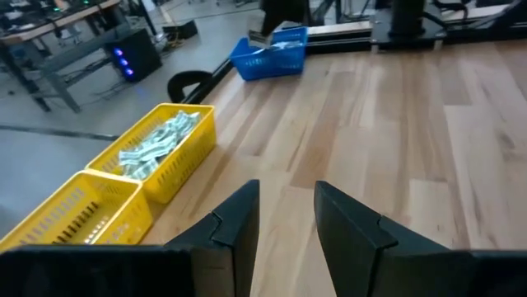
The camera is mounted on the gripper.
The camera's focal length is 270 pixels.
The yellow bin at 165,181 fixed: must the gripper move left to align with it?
yep
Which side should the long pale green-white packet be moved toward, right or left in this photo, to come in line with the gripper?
right
